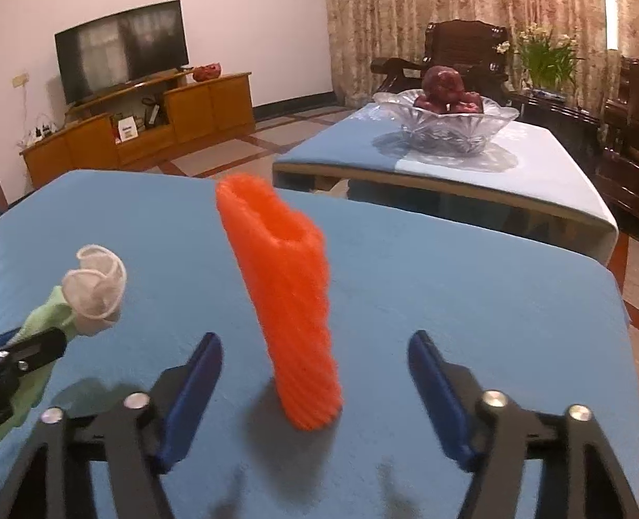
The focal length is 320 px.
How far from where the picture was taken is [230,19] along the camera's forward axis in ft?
7.666

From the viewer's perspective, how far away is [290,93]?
10.457ft

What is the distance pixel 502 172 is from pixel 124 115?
9.084 ft

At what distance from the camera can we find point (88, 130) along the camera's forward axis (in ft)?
5.936

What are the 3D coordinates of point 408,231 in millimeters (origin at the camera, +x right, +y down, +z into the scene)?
(89, -28, 312)

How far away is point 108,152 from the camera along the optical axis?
6.538ft

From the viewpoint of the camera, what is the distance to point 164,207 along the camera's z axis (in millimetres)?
412

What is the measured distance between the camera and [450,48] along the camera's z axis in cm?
195.9

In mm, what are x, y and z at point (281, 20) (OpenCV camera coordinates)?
(-388, -2507, 2666)

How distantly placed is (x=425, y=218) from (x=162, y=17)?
9.307 feet

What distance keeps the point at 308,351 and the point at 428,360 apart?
4.8cm

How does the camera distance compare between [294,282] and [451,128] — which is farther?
[451,128]

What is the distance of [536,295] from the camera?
0.733ft

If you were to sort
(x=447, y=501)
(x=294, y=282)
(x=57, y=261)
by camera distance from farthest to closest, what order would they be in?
(x=57, y=261), (x=447, y=501), (x=294, y=282)

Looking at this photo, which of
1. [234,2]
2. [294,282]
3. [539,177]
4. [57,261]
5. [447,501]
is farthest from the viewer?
[234,2]

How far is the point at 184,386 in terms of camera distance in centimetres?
7.8

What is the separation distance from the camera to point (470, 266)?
0.261 meters

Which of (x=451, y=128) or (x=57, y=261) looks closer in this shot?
(x=57, y=261)

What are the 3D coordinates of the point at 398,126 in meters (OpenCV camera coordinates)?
(0.177, -0.292, 0.653)

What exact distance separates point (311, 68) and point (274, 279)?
12.441 ft

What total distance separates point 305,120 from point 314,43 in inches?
43.41

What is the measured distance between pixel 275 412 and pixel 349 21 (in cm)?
373.9

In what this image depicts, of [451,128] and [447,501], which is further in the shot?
[451,128]
